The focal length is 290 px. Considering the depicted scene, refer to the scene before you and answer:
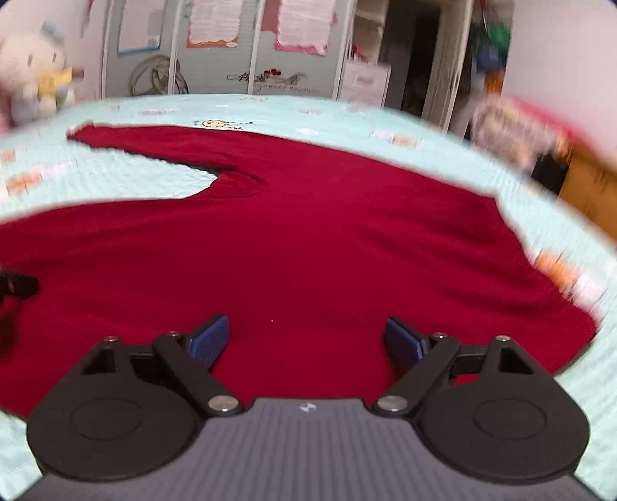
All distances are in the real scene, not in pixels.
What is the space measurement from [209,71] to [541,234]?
246.1 centimetres

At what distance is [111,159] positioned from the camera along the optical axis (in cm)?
36.6

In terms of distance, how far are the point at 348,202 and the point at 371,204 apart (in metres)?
0.03

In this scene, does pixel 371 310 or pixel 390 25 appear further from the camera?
pixel 390 25

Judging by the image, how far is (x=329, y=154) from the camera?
0.46 m

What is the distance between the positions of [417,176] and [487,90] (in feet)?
8.36

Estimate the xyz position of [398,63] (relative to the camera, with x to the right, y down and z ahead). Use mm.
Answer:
(1386, -2950, 3621)

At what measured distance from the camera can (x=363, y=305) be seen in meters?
0.18

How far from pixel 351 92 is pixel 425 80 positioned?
2.41 m

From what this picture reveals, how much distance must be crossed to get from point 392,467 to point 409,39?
196.18 inches

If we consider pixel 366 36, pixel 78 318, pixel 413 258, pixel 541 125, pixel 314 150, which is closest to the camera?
pixel 78 318

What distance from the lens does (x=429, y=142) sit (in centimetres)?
79.6

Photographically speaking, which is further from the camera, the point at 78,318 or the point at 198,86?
the point at 198,86

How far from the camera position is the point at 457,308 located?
0.18m

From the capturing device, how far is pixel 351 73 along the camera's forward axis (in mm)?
2030

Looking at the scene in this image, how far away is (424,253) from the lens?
0.23 m

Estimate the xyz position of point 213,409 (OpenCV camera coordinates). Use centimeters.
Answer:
(-2.2, 3.6, 5.6)

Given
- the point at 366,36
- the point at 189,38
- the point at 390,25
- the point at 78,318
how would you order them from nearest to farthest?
the point at 78,318
the point at 189,38
the point at 366,36
the point at 390,25

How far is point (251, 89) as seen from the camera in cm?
205.0

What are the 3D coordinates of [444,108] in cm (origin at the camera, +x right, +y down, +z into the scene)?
(124.5, -133.0, 218.5)

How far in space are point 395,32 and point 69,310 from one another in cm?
480.4

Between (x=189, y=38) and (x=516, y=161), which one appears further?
(x=189, y=38)

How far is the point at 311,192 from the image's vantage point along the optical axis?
1.004 feet
